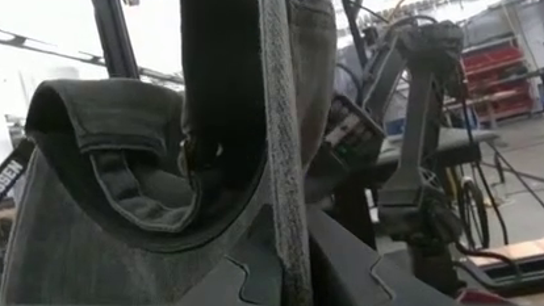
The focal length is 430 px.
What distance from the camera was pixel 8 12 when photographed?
3.57 metres

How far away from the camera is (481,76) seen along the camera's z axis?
13.787 feet

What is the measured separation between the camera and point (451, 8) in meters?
4.25

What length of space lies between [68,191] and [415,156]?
1.656 feet

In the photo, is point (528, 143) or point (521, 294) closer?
point (521, 294)

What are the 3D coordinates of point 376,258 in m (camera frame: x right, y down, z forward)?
(0.018, 0.018, 0.076)

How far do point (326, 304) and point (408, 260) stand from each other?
1.837 feet

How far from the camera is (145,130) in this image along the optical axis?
0.619 ft

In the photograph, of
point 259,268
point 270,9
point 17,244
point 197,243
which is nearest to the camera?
point 259,268

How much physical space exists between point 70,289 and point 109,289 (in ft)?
0.06

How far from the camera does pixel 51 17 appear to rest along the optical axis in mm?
3734

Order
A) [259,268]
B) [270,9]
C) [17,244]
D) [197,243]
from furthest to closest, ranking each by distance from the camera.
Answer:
1. [17,244]
2. [197,243]
3. [270,9]
4. [259,268]

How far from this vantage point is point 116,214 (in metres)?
0.17

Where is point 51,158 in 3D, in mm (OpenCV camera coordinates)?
(-93, 2, 175)

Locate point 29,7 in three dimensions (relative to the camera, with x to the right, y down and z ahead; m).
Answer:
(-2.167, -1.301, 3.634)

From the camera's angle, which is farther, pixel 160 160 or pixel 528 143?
pixel 528 143

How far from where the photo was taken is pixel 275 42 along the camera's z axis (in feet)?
0.29

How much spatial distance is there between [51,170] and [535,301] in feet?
1.91

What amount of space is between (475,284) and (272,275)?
1.934ft

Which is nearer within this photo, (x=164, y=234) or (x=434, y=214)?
(x=164, y=234)

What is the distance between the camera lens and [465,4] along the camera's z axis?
421.2 centimetres

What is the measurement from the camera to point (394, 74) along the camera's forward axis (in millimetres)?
582

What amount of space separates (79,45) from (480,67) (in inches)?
151.07
